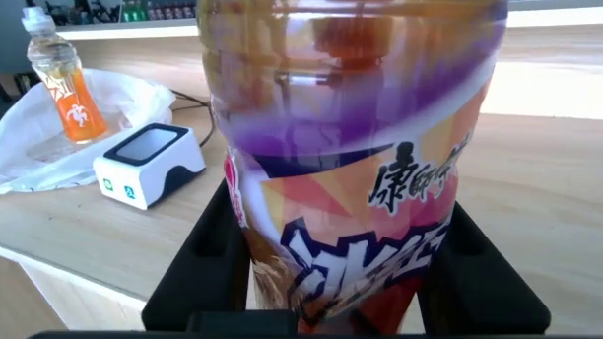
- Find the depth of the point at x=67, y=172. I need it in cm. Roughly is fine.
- 46 cm
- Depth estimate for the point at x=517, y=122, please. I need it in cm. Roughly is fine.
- 52 cm
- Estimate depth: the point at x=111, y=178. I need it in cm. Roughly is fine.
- 41 cm
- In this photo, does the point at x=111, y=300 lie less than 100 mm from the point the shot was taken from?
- no
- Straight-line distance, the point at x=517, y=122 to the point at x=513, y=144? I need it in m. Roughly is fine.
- 0.07 m
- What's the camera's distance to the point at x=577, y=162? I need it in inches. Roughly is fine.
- 16 in
